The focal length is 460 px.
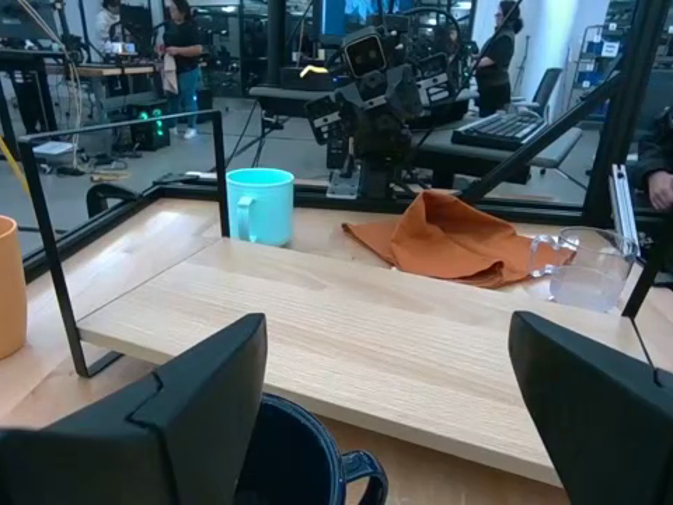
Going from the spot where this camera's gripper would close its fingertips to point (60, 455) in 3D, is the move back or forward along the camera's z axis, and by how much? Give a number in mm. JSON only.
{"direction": "back", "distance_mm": 67}

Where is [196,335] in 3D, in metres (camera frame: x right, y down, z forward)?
(-0.100, 0.060, 0.328)

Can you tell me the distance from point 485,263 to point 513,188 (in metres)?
0.37

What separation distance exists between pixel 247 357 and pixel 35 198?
0.896 ft

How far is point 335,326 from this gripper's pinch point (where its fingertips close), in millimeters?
240

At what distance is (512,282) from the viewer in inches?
20.74

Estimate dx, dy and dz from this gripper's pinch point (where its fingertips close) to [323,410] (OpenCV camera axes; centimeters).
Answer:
(-2.1, 7.6, 16.6)

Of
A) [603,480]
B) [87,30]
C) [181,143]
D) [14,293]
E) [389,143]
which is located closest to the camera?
[603,480]

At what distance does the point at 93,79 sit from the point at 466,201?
420.5 centimetres

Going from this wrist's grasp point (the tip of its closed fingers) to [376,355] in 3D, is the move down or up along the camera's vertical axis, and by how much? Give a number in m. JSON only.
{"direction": "down", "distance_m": 0.051}

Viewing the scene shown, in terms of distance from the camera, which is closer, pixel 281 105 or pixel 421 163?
pixel 421 163

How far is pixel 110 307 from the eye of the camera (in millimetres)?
356

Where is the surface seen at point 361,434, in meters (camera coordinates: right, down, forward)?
(0.017, 0.123, 0.306)

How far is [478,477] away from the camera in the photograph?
0.903ft

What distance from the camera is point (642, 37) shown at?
626 millimetres

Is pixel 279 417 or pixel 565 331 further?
pixel 279 417

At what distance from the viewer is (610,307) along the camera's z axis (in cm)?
47.4

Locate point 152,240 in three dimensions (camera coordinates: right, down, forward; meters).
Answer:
(-0.240, -0.015, 0.599)

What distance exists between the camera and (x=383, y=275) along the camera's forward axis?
430 millimetres

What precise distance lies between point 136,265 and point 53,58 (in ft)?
13.77

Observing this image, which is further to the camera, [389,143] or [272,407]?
[389,143]

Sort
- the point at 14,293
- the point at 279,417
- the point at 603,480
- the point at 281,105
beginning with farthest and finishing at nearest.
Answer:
the point at 281,105 → the point at 14,293 → the point at 279,417 → the point at 603,480

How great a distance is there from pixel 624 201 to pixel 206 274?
60.2 centimetres

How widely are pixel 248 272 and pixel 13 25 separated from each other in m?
4.29

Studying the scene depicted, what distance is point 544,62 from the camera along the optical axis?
3939mm

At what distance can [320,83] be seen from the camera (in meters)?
1.15

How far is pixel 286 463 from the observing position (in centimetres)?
21.0
